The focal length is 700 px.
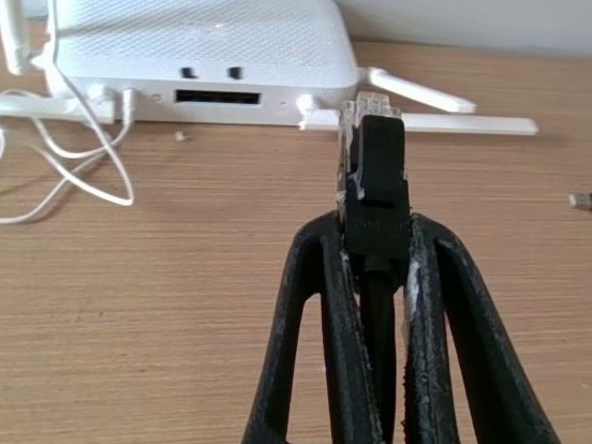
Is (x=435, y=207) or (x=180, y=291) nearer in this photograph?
(x=180, y=291)

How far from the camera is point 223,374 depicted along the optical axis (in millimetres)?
324

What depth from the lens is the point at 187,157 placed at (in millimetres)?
400

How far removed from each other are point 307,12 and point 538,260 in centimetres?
21.4

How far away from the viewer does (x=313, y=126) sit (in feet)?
1.358

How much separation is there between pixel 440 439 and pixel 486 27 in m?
0.489

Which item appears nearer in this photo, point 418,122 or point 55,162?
point 55,162

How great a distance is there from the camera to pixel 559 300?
1.229ft

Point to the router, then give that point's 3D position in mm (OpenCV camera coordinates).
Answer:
(194,49), at (-58, -100, 413)

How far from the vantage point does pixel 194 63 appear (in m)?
0.405

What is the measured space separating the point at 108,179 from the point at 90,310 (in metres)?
0.080

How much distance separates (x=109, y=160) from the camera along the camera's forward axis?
0.390m

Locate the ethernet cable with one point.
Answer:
(375,154)

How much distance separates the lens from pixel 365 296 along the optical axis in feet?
0.353

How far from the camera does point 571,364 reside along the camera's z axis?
0.350 meters

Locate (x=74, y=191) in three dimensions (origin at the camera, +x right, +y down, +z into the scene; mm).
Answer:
(-117, -16, 374)

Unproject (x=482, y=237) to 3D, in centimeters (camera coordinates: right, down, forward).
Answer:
(10.7, 0.9, 39.5)

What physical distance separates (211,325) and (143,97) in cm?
14.2

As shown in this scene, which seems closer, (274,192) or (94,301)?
(94,301)
